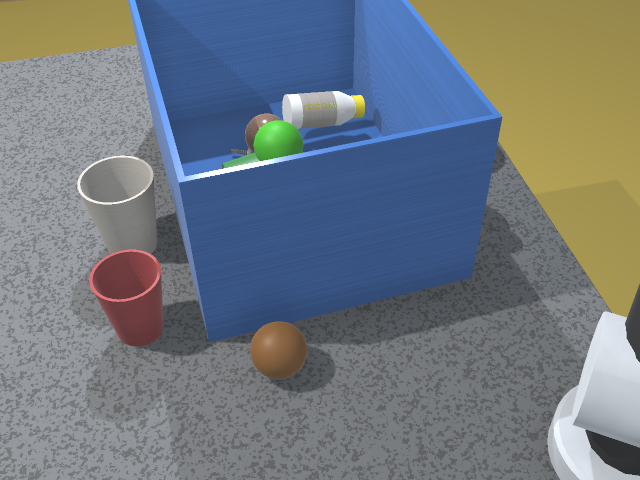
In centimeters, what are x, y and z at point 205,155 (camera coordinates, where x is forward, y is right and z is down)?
(100.8, -15.2, -11.2)

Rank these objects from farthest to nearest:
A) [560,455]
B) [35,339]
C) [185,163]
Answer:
[185,163]
[35,339]
[560,455]

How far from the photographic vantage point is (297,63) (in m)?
1.058

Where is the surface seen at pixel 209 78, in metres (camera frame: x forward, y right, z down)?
(1.033, -0.151, -0.220)

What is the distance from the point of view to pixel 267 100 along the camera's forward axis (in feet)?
3.561

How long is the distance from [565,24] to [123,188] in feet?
8.020

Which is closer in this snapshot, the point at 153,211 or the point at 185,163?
the point at 153,211

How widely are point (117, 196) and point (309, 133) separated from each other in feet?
0.947

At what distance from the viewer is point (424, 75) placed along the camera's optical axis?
840 millimetres

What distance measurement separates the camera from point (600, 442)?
0.647 meters

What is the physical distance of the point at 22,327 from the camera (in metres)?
0.809

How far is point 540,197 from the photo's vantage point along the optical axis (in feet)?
7.198

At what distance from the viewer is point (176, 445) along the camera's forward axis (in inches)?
27.86

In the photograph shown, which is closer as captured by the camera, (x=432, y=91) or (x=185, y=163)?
(x=432, y=91)

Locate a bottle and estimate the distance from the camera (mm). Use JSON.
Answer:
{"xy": [321, 109], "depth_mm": 969}

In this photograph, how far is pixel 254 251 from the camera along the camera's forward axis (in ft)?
2.361

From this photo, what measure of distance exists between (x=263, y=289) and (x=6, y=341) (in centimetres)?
28.1

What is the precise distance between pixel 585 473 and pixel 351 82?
25.85 inches
